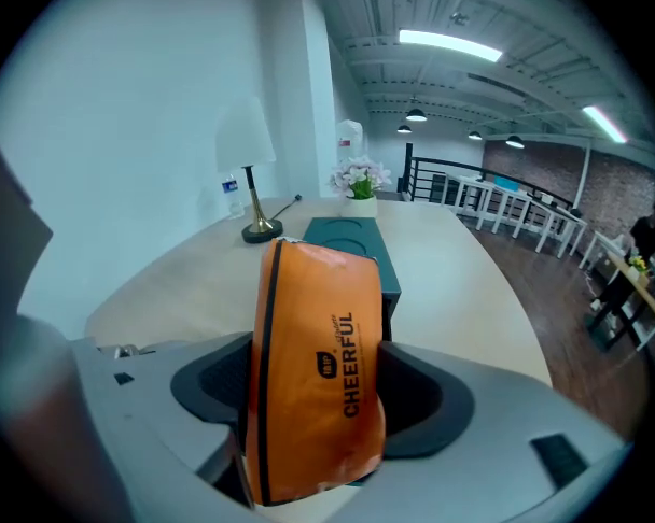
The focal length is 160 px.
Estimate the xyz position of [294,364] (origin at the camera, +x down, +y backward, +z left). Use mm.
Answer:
(58, -82, 18)

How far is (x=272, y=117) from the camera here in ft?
2.557

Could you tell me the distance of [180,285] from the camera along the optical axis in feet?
1.000

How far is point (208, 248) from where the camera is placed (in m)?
0.445

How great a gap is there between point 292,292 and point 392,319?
7.60 inches

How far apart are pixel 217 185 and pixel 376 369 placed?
0.835 meters

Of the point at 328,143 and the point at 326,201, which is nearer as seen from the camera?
the point at 326,201

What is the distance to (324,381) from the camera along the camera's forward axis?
8.3 cm

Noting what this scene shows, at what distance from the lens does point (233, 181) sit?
0.559m

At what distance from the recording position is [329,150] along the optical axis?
1.127 metres

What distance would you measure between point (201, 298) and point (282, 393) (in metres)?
0.303

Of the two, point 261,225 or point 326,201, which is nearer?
point 261,225

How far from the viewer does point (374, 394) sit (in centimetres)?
8.8

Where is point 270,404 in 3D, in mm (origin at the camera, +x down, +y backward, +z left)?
(81, -72, 31)

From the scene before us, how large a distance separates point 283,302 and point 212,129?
2.793 feet

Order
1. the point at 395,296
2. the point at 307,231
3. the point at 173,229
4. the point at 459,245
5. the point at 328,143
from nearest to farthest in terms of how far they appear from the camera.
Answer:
the point at 395,296 → the point at 307,231 → the point at 459,245 → the point at 173,229 → the point at 328,143

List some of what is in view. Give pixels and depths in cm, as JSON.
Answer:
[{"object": "orange tissue pack", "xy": [315, 350], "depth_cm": 8.7}, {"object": "container", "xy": [350, 237], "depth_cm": 30.0}]

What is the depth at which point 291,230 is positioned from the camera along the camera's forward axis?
1.641 ft
